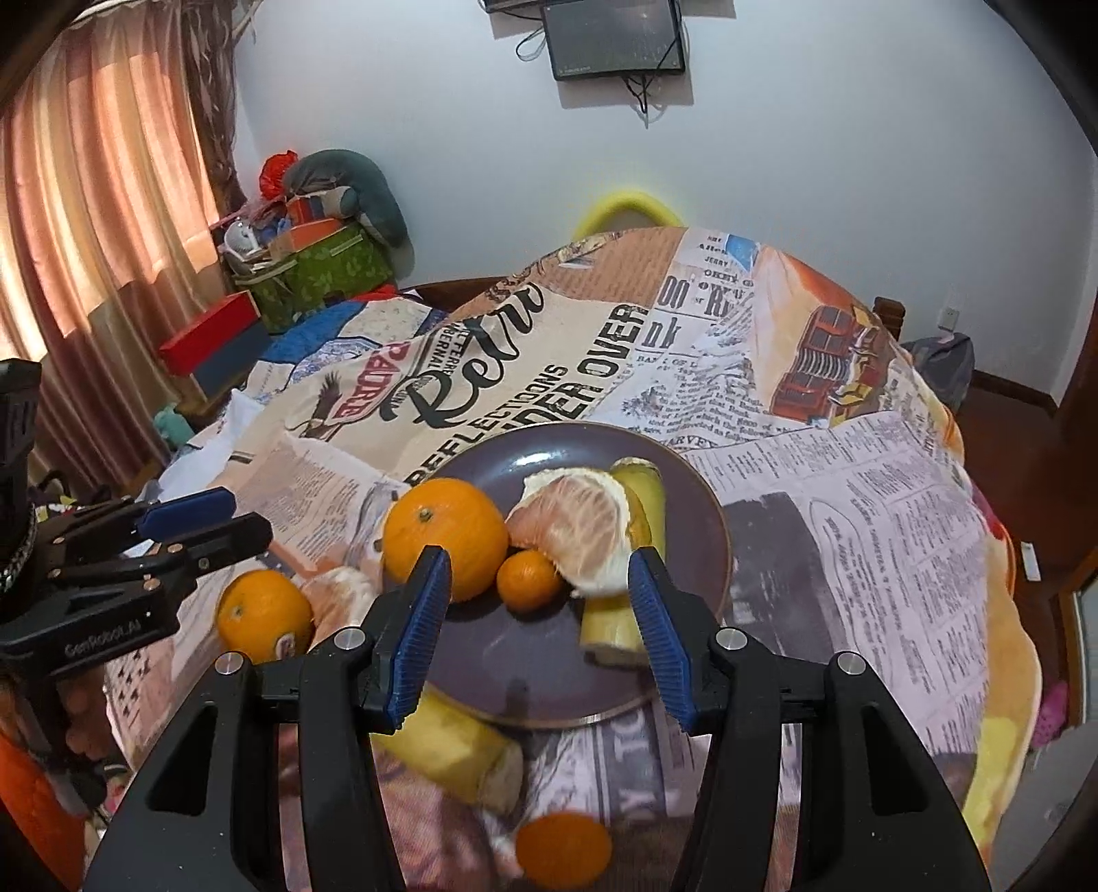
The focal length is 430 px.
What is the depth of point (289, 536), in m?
0.268
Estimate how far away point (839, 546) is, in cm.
19.8
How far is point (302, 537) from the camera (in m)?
0.268
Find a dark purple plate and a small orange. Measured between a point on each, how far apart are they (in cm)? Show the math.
Dark purple plate: pixel (512, 670), depth ≈ 19.1 cm
Small orange: pixel (528, 580), depth ≈ 19.8 cm
Offset across the image ≈ 4.7 cm
Depth offset = 19.8 - 19.1 = 0.7 cm
Distance = √(offset across the image² + depth offset²) = √(4.7² + 0.7²) = 4.8 cm
